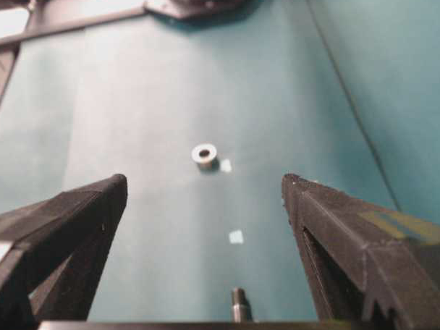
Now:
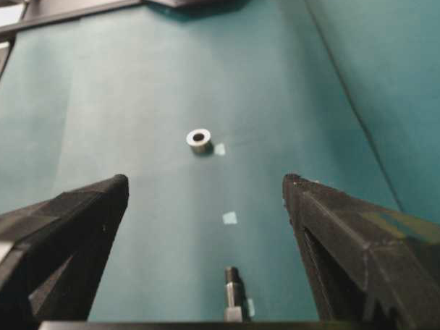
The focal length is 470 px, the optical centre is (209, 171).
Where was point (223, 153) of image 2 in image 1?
[229, 170]
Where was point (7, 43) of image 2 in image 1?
[11, 53]
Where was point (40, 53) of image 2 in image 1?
[45, 63]
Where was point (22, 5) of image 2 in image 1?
[26, 14]
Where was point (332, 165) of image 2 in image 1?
[338, 183]
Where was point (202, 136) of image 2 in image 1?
[208, 152]
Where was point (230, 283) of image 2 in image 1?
[237, 305]
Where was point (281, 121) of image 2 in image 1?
[287, 137]
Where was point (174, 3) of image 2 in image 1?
[178, 13]
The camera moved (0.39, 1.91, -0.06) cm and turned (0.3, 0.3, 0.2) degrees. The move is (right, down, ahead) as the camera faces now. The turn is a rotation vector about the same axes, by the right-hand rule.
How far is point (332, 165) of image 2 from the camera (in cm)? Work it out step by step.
Match in image 1: (338, 183)
Lens distortion: small
Without the rotation = (338, 183) rotated by (-0.3, -0.3, -0.2) degrees = (335, 185)
Parallax in y = 185 - 165 = 20 px
Pixels from centre = 185 - 171 = 14 px
Depth = (focal length * move down - pixels from centre * move ahead) / parallax = (470 * 1.91 - 14 * (-0.06)) / 20 = (897.7 - (-0.84)) / 20 = 898.54 / 20 = 44.9 cm
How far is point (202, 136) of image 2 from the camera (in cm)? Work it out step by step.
Match in image 1: (208, 152)
Lens distortion: small
Without the rotation = (208, 152) rotated by (-0.3, -0.3, -0.2) degrees = (205, 154)
Parallax in y = 154 - 136 = 18 px
Pixels from centre = 154 - 171 = -17 px
Depth = (focal length * move down - pixels from centre * move ahead) / parallax = (470 * 1.91 - (-17) * (-0.06)) / 18 = (897.7 - 1.02) / 18 = 896.68 / 18 = 49.8 cm
